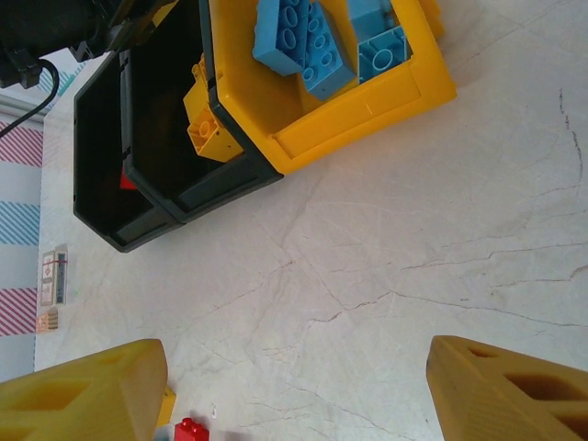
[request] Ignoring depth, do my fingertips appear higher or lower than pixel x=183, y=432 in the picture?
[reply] higher
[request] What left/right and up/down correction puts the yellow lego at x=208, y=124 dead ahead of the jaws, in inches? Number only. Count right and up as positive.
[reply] [-2.7, 0.5]
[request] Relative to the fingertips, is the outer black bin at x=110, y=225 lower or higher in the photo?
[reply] higher
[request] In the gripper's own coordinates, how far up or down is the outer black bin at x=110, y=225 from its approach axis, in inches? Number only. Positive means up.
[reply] -4.1
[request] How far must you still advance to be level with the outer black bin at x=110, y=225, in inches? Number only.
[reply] 11.0
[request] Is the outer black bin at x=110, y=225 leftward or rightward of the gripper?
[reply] left
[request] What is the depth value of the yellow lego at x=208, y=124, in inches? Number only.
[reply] 11.6
